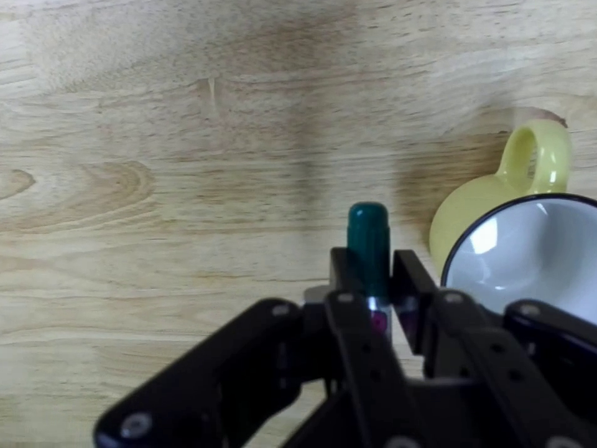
For the dark green cap at [369, 242] and the cup at [468, 208], whose distance to the camera is larger?
[a] the cup [b] the dark green cap
a
Tell me which of the point at [367, 344] and the point at [178, 127] sits nearer to the lens.
[a] the point at [367, 344] [b] the point at [178, 127]
a
Estimate depth: the point at [423, 228].
[a] 53.2 centimetres [b] 149.6 centimetres [c] 89.2 centimetres [d] 31.7 centimetres
d
How much distance lies between the point at [423, 228] and the dark green cap at [369, 242], point to point?
[a] 10.4 centimetres [b] 15.8 centimetres
b
